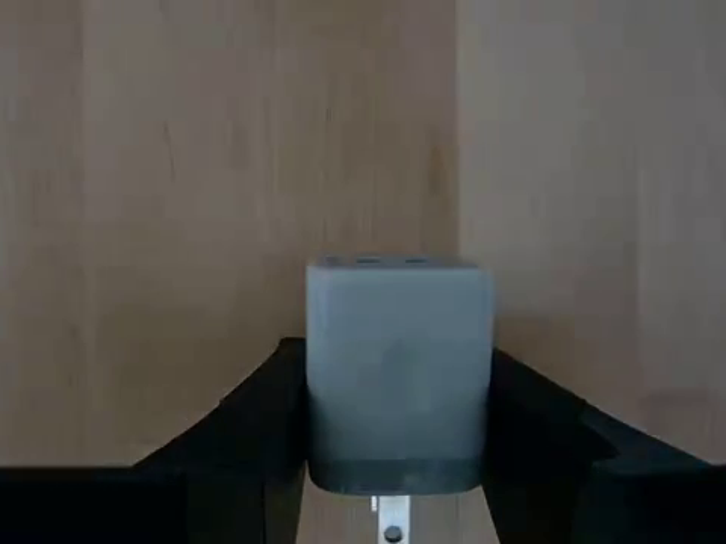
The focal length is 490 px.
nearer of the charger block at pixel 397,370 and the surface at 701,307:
The charger block at pixel 397,370.
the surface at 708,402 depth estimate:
13 cm.
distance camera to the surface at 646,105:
12 cm.
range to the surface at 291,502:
8 cm.
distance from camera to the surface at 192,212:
11 cm.
